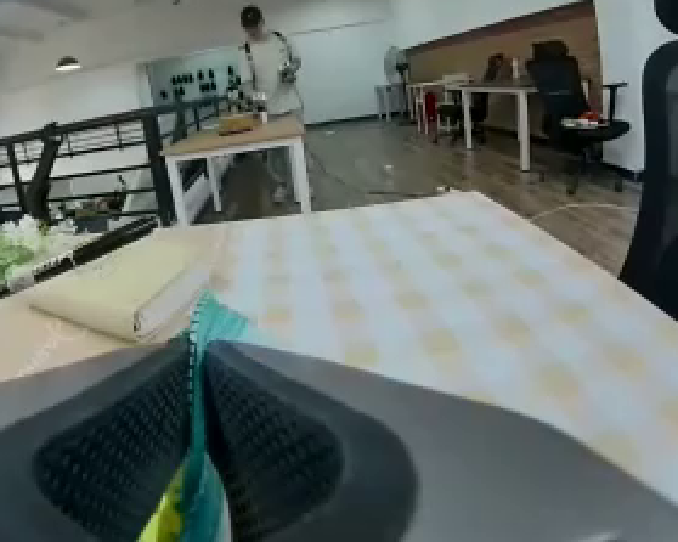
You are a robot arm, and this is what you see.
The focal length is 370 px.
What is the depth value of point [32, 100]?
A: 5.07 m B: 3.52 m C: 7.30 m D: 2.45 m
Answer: B
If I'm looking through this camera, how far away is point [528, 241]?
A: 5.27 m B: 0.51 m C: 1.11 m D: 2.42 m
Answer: B
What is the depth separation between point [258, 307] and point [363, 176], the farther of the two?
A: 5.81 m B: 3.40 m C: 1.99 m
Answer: B
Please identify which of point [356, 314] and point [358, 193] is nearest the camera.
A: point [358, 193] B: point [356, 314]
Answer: B
